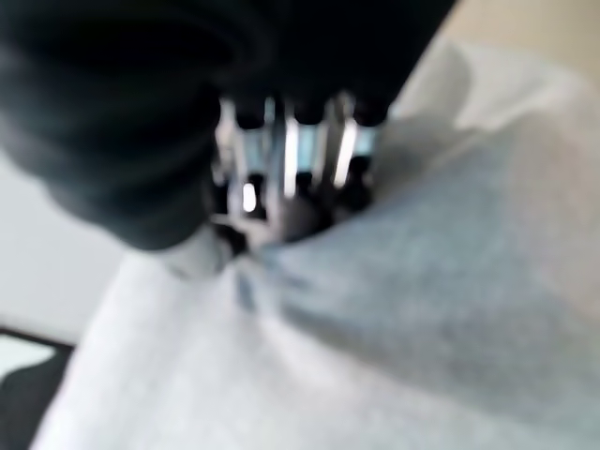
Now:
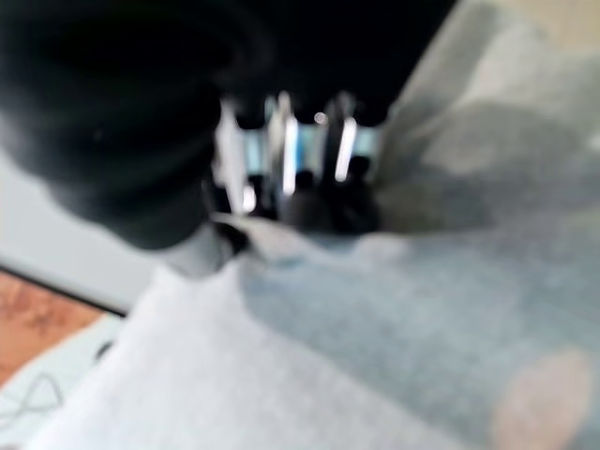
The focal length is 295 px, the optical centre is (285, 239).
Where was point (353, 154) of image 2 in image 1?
on the gripper
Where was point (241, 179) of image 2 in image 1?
moved
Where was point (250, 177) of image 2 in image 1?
moved
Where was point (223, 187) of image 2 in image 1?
moved
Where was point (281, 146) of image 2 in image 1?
moved
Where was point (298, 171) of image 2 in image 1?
moved
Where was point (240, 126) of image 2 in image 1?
on the gripper
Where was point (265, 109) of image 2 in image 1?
on the gripper
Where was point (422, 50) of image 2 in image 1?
on the gripper
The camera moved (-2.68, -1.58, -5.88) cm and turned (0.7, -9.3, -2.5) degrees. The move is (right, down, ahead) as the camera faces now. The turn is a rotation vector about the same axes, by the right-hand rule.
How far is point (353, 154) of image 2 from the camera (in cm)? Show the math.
In image 1: it moves with the camera, so can't triangulate
Depth by eye ≈ 10.3 cm
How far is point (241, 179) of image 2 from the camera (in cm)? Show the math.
In image 1: it moved, so can't triangulate
Depth by eye ≈ 11.3 cm
